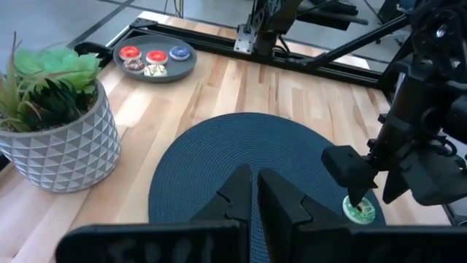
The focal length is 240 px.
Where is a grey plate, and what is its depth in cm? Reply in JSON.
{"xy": [155, 42], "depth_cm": 63.4}
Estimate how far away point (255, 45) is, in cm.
65.7
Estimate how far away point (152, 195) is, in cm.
34.9
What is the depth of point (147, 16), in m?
0.747
